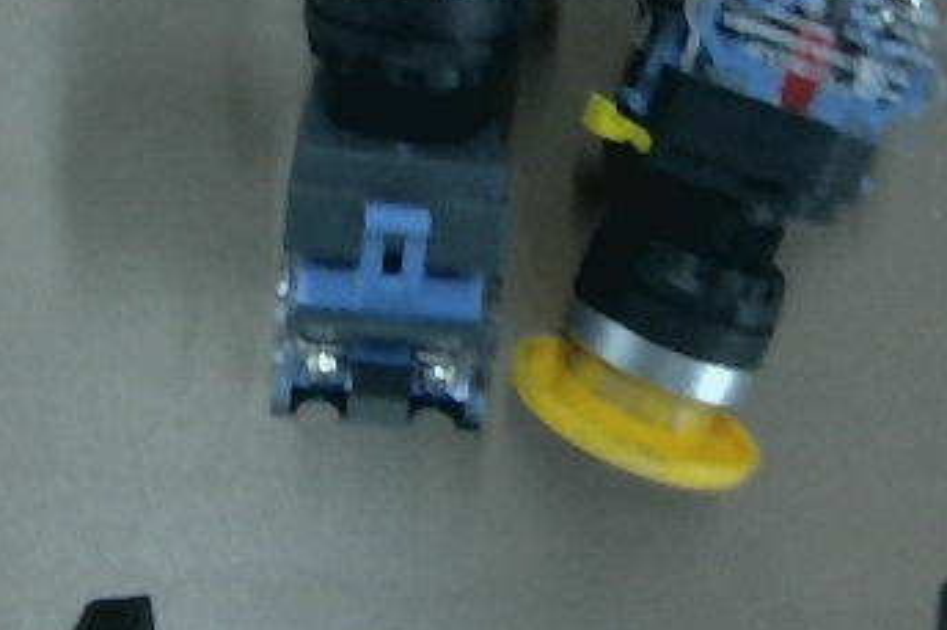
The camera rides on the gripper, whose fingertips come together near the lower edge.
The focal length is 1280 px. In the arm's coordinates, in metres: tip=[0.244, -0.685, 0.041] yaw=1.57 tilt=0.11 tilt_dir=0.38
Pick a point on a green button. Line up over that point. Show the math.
Green button: pixel (400, 158)
Where the gripper would land: (501, 441)
Offset right in the image ≈ -0.016 m
Offset up in the image ≈ 0.053 m
Image right, in the arm's axes = (cos(yaw), sin(yaw)) = (cos(1.57), sin(1.57)) = (0.001, 1.000)
Image up, in the arm's axes = (-sin(yaw), cos(yaw)) = (-1.000, 0.001)
Move = offset right · image right + offset up · image up = -0.016 · (0.001, 1.000) + 0.053 · (-1.000, 0.001) = (-0.053, -0.016) m
New position = tip + move = (0.244, -0.685) + (-0.053, -0.016) = (0.191, -0.701) m
Distance to move = √((-0.053)² + (-0.016)²) = 0.055 m
Lined up already (within 0.02 m)? 0.055 ≥ 0.02, so no
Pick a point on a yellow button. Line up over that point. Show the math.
Yellow button: pixel (733, 213)
Where the gripper would land: (501, 441)
Offset right in the image ≈ 0.034 m
Offset up in the image ≈ 0.041 m
Image right, in the arm's axes = (cos(yaw), sin(yaw)) = (cos(1.57), sin(1.57)) = (0.001, 1.000)
Image up, in the arm's axes = (-sin(yaw), cos(yaw)) = (-1.000, 0.001)
Move = offset right · image right + offset up · image up = 0.034 · (0.001, 1.000) + 0.041 · (-1.000, 0.001) = (-0.041, 0.034) m
New position = tip + move = (0.244, -0.685) + (-0.041, 0.034) = (0.203, -0.651) m
Distance to move = √((-0.041)² + 0.034²) = 0.053 m
Lined up already (within 0.02 m)? 0.053 ≥ 0.02, so no
